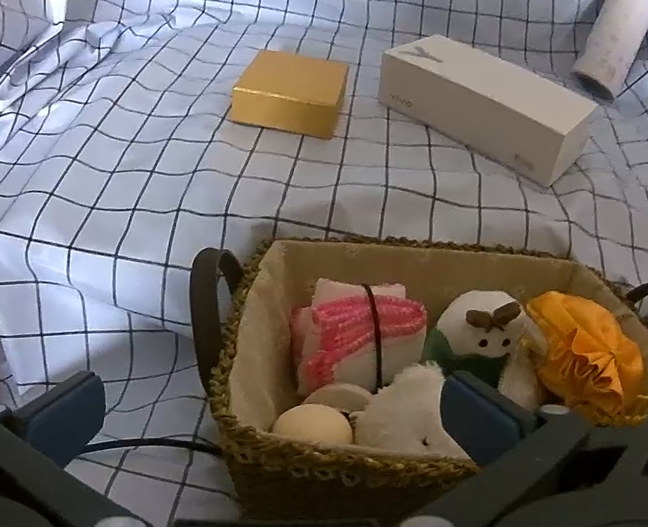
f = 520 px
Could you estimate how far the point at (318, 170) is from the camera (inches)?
14.7 inches
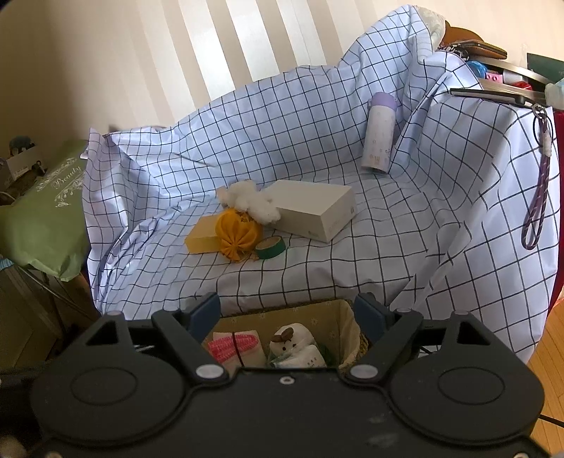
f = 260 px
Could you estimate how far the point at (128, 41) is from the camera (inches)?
20.2 inches
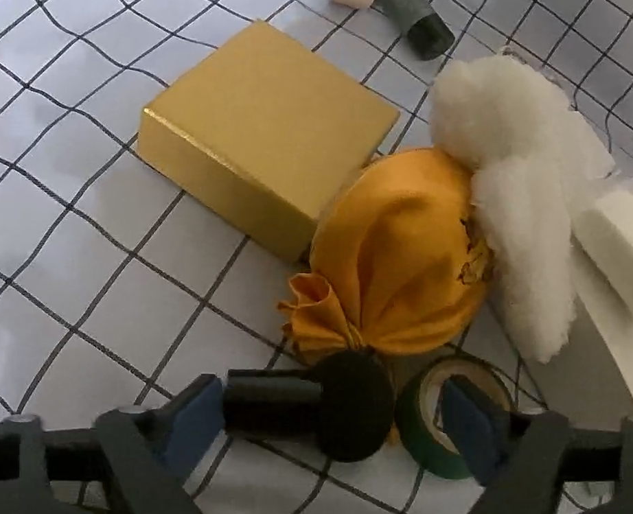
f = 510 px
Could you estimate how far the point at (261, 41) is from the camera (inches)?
8.5 inches
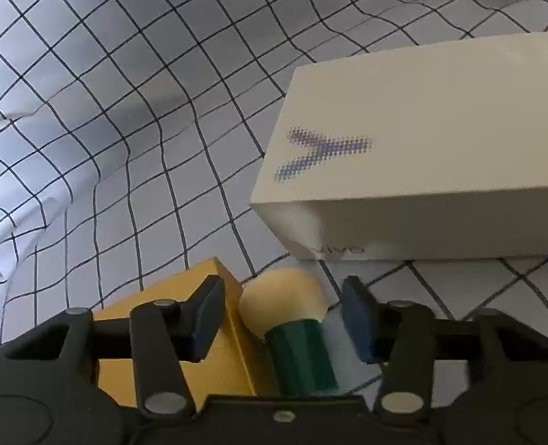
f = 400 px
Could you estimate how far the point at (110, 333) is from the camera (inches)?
3.5 inches
